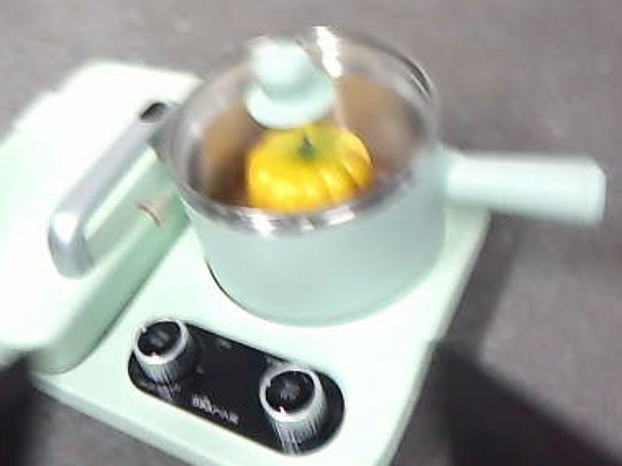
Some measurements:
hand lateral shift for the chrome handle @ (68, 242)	Left: 9.9 cm.
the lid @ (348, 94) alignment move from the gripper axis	Right: 7.2 cm, then down: 3.9 cm.
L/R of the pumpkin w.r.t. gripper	Right.
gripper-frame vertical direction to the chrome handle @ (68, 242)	Down.
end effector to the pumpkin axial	32.7 cm.
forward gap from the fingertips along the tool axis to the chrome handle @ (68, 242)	29.9 cm.
